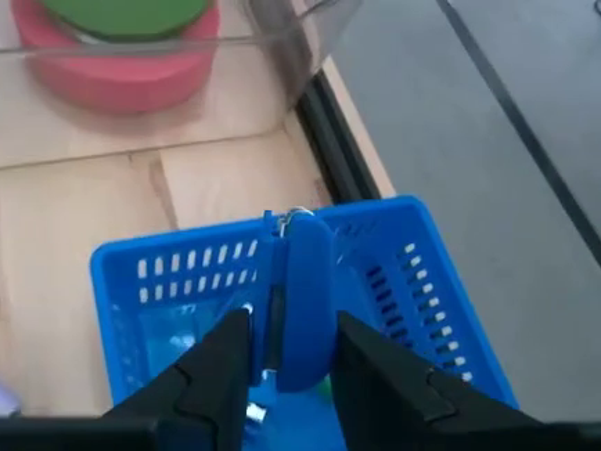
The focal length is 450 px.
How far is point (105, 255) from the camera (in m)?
0.168
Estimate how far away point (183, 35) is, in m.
0.257
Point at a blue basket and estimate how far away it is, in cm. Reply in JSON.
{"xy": [171, 277], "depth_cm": 20.0}
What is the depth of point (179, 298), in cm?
21.7
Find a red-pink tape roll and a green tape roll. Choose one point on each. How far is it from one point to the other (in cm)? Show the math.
Red-pink tape roll: at (133, 91), depth ~ 21.9 cm
Green tape roll: at (115, 20), depth ~ 23.8 cm
Gap in the image plane ~ 4.8 cm
Depth gap = 23.8 - 21.9 = 1.9 cm
Distance = sqrt(gap in the image plane**2 + depth gap**2) = sqrt(4.8**2 + 1.9**2) = 5.2 cm
